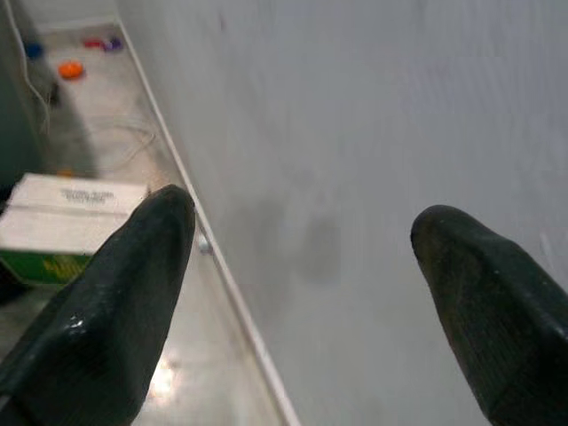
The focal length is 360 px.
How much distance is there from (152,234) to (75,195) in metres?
0.860

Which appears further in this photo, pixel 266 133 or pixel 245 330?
pixel 245 330

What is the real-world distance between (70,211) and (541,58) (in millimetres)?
866

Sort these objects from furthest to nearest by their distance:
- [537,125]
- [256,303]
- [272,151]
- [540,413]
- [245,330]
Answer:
[245,330]
[256,303]
[272,151]
[537,125]
[540,413]

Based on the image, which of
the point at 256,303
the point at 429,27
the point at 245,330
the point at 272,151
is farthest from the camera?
the point at 245,330

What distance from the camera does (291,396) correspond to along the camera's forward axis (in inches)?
24.46

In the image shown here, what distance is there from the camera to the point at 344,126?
0.761 ft

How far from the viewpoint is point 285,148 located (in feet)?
1.077

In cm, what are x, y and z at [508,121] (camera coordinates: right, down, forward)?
(8.6, -3.4, 13.7)

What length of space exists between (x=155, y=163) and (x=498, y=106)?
41.74 inches

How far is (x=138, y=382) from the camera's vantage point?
0.226 feet

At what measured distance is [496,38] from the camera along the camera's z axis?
132 mm

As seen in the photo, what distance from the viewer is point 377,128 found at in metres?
0.204

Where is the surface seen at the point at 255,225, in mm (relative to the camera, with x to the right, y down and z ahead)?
(-40, 22, 491)

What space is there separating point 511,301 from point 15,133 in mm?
1084

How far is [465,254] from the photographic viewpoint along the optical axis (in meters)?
0.075

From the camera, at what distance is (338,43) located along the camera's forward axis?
212 millimetres

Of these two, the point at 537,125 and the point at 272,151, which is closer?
the point at 537,125

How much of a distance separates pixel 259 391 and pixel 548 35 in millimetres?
768

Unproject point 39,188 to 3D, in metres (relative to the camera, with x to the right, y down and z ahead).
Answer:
(-0.557, -0.049, 0.813)

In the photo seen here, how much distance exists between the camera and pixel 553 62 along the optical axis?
11.9 centimetres

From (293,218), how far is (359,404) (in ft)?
0.620

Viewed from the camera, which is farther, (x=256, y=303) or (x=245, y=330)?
(x=245, y=330)
